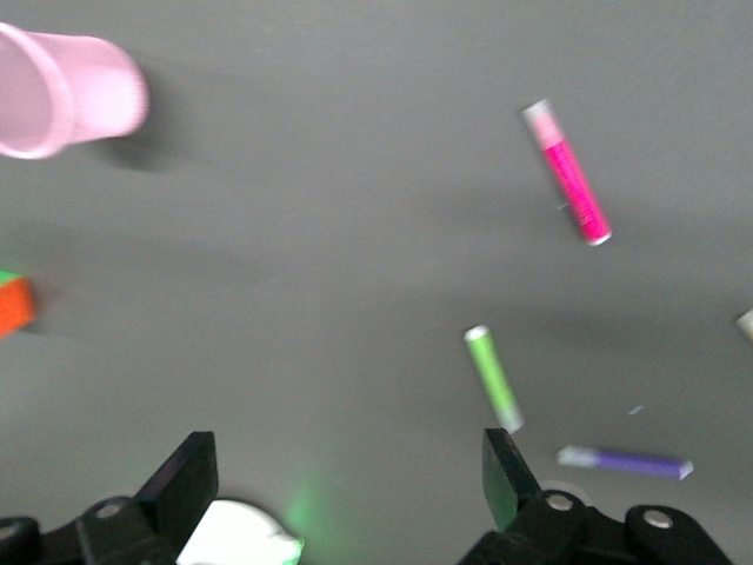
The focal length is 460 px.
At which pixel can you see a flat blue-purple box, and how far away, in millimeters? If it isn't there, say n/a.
n/a
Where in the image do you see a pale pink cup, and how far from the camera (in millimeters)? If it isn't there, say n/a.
(66,94), 316 millimeters
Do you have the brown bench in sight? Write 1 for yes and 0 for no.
0
